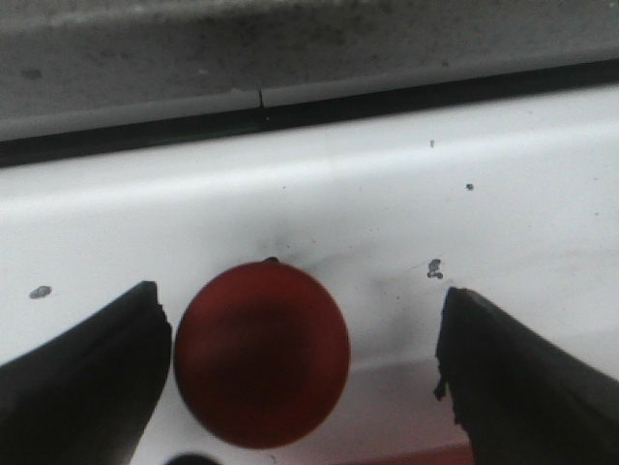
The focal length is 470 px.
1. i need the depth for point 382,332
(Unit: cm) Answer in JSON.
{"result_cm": 17.6}
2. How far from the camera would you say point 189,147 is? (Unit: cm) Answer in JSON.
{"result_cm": 18.8}
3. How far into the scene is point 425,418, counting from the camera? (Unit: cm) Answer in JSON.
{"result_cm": 16.7}
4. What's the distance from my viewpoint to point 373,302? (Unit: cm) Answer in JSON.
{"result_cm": 17.9}
